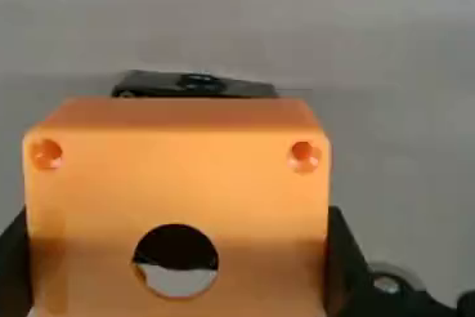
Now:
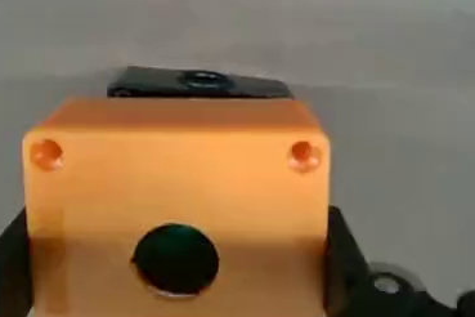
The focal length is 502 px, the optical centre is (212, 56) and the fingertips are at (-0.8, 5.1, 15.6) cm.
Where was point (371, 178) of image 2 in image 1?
[358, 176]
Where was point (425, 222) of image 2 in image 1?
[409, 219]
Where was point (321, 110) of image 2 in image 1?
[318, 110]
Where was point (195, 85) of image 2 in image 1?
[191, 87]
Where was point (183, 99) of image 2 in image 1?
[185, 99]
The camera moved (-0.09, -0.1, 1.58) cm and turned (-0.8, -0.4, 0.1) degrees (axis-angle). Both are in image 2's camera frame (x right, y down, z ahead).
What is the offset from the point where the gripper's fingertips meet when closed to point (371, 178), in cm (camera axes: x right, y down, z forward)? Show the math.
Same point in image 1: (358, 176)
Lens distortion: small
With the camera's turn undone = (358, 176) rotated by (0.8, 0.4, -0.1) degrees = (362, 169)
Shift in x = 362 − 371 = -9 px, too small to triangulate
Estimated depth ≈ 21.4 cm
Right of the camera = (x − centre x) × depth / focal length = (371 − 212) × 21.4 / 502 = 6.8 cm
Down from the camera = (y − centre y) × depth / focal length = (178 − 56) × 21.4 / 502 = 5.2 cm
From the fingertips = (right, down, depth) − fingertips = (6.8, 5.2, 21.4) − (-0.8, 5.1, 15.6) = (7.6, 0.1, 5.8) cm
Between the fingers? no
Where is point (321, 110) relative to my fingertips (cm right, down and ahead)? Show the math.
Same point in image 1: (318, 110)
Lens distortion: small
With the camera's turn undone = (318, 110) rotated by (0.8, 0.4, -0.1) degrees = (322, 103)
Shift in y = 103 − 110 = -7 px, too small to triangulate
Estimated depth ≈ 20.9 cm
Right of the camera = (x − centre x) × depth / focal length = (321 − 212) × 20.9 / 502 = 4.5 cm
Down from the camera = (y − centre y) × depth / focal length = (110 − 56) × 20.9 / 502 = 2.2 cm
From the fingertips = (right, down, depth) − fingertips = (4.5, 2.2, 20.9) − (-0.8, 5.1, 15.6) = (5.3, -2.9, 5.3) cm
Between the fingers? no
